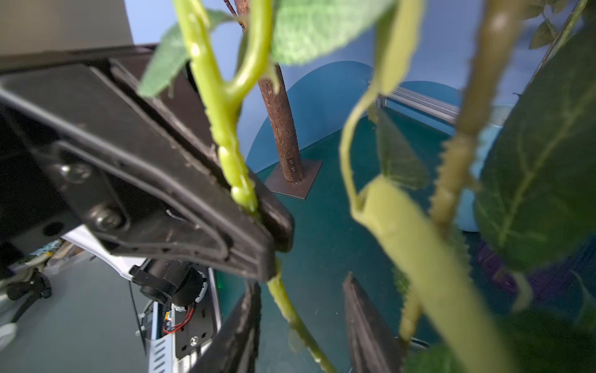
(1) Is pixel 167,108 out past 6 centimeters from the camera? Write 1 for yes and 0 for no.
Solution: 1
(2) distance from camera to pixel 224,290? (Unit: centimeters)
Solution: 43.9 centimeters.
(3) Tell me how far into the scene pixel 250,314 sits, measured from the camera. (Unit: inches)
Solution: 3.0 inches.
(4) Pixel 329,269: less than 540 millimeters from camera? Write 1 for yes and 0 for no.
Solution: 1
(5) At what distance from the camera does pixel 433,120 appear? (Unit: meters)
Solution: 0.680 meters.
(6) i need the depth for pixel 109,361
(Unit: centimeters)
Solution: 38.7 centimeters.
